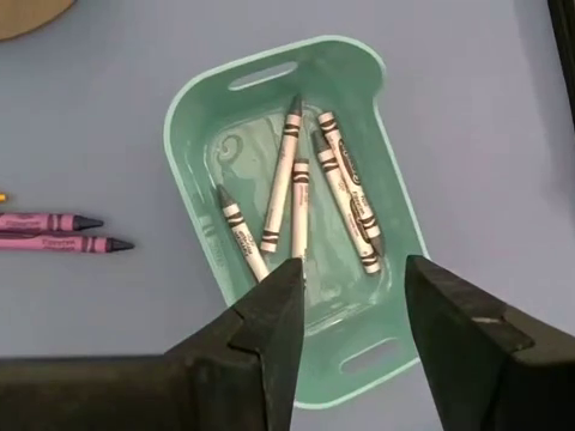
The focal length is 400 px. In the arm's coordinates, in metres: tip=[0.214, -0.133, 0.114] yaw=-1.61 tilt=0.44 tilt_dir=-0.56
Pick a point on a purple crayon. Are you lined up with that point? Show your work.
Purple crayon: pixel (18, 222)
Going straight down, the gripper lands at: (286, 251)
Offset right in the picture ~ -0.134 m
Offset up in the picture ~ 0.016 m
Picture right, in the arm's axes = (cos(yaw), sin(yaw)) = (cos(-1.61), sin(-1.61)) = (-0.039, -0.999)
Picture up, in the arm's axes = (-sin(yaw), cos(yaw)) = (0.999, -0.039)
Move = offset right * picture right + offset up * picture up = -0.134 * (-0.039, -0.999) + 0.016 * (0.999, -0.039) = (0.021, 0.133) m
New position = tip + move = (0.214, -0.133) + (0.021, 0.133) = (0.235, 0.000) m
Distance to move = sqrt(0.021**2 + 0.133**2) = 0.135 m
Lined up (within 0.02 m)? 0.135 >= 0.02, so no
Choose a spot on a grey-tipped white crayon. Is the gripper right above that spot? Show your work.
Grey-tipped white crayon: pixel (330, 163)
Going straight down, the gripper lands at: (286, 251)
Offset right in the picture ~ 0.024 m
Offset up in the picture ~ 0.051 m
Picture right, in the arm's axes = (cos(yaw), sin(yaw)) = (cos(-1.61), sin(-1.61)) = (-0.039, -0.999)
Picture up, in the arm's axes = (-sin(yaw), cos(yaw)) = (0.999, -0.039)
Move = offset right * picture right + offset up * picture up = 0.024 * (-0.039, -0.999) + 0.051 * (0.999, -0.039) = (0.050, -0.026) m
New position = tip + move = (0.214, -0.133) + (0.050, -0.026) = (0.264, -0.159) m
Distance to move = sqrt(0.050**2 + (-0.026)**2) = 0.056 m
Lined up (within 0.02 m)? 0.056 >= 0.02, so no
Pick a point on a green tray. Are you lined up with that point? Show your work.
Green tray: pixel (225, 117)
Going straight down, the gripper lands at: (286, 251)
Offset right in the picture ~ -0.035 m
Offset up in the picture ~ 0.073 m
Picture right, in the arm's axes = (cos(yaw), sin(yaw)) = (cos(-1.61), sin(-1.61)) = (-0.039, -0.999)
Picture up, in the arm's axes = (-sin(yaw), cos(yaw)) = (0.999, -0.039)
Move = offset right * picture right + offset up * picture up = -0.035 * (-0.039, -0.999) + 0.073 * (0.999, -0.039) = (0.074, 0.032) m
New position = tip + move = (0.214, -0.133) + (0.074, 0.032) = (0.288, -0.101) m
Distance to move = sqrt(0.074**2 + 0.032**2) = 0.081 m
Lined up (within 0.02 m)? 0.081 >= 0.02, so no
